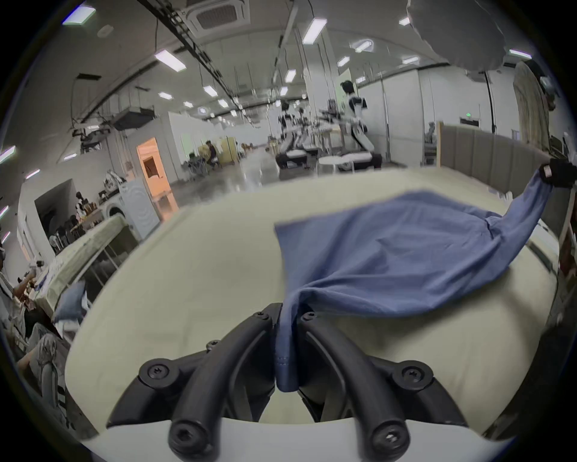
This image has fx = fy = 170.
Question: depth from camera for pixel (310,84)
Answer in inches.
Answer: 172.7 inches

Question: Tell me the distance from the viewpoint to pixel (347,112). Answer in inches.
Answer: 82.0 inches

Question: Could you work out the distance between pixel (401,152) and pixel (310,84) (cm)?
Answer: 419.9 centimeters

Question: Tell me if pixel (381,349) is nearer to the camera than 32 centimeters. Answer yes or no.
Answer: Yes

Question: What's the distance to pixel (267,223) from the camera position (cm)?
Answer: 54.1 centimeters

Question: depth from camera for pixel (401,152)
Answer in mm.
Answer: 2571 millimeters

